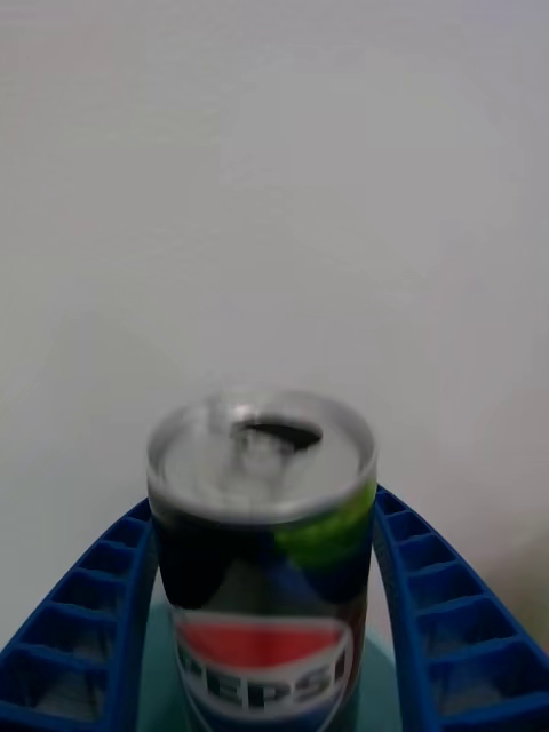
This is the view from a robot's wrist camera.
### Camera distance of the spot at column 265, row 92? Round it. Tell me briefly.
Depth: 17 centimetres.

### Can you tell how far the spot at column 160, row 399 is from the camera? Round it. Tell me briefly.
I'd estimate 20 centimetres.

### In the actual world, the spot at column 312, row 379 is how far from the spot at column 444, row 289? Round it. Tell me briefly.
The distance is about 8 centimetres.

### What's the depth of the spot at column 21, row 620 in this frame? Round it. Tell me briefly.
Close to 22 centimetres.

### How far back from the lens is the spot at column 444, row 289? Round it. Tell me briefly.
Somewhere near 22 centimetres.

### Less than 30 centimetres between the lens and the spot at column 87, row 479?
Yes

